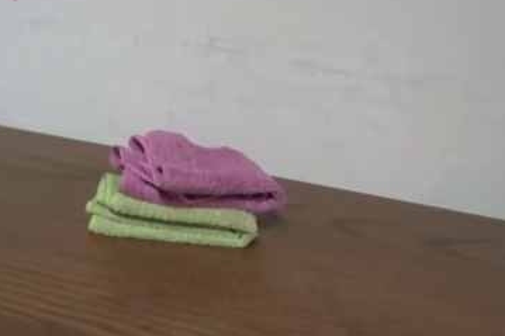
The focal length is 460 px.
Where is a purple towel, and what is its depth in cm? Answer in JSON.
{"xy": [182, 175], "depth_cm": 42.0}
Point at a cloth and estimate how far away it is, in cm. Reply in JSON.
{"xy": [134, 218], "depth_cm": 43.8}
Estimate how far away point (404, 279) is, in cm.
44.8
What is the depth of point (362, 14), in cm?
54.8
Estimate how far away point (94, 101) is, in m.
0.656
